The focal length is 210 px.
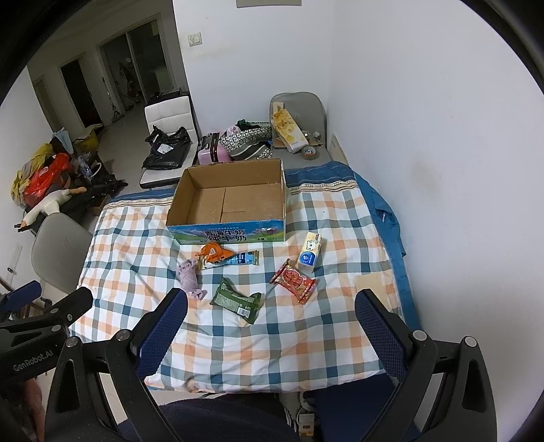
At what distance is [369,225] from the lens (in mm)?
603

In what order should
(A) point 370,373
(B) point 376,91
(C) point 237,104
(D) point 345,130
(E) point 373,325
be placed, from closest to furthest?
(E) point 373,325 → (A) point 370,373 → (B) point 376,91 → (D) point 345,130 → (C) point 237,104

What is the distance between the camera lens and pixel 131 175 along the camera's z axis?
6.631 ft

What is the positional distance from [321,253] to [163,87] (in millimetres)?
4550

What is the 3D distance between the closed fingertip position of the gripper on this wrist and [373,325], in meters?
0.066

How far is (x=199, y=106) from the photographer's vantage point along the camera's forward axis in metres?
1.286

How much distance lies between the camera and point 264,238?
0.590 metres

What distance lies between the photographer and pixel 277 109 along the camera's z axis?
127.2 centimetres

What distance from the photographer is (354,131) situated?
910mm

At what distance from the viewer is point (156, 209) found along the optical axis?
27.87 inches

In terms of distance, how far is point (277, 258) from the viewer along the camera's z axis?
585mm

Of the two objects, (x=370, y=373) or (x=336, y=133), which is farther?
(x=336, y=133)

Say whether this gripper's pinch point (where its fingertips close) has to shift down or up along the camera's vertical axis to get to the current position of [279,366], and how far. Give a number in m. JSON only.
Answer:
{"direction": "down", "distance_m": 0.291}

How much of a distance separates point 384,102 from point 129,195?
110.0 centimetres

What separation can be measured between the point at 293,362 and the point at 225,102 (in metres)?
1.541

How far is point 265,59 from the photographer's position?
3.328 feet

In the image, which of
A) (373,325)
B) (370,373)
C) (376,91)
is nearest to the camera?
(373,325)

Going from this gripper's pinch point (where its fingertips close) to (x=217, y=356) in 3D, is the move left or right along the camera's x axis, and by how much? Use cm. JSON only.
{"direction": "left", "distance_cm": 13.2}

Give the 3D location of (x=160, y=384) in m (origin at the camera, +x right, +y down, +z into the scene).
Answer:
(-0.291, 0.409, 0.383)

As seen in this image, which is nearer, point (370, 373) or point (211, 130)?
point (370, 373)

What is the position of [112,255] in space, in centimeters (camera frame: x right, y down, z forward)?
(-56.0, 9.3, 58.5)

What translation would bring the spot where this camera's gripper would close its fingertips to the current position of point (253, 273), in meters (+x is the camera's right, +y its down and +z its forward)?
(-0.047, 0.084, 0.434)

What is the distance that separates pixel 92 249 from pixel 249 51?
1.381 meters

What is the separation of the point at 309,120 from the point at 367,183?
0.864 meters

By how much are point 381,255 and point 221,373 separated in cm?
54.3

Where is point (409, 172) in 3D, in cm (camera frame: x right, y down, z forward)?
(42.0, -17.2, 51.8)
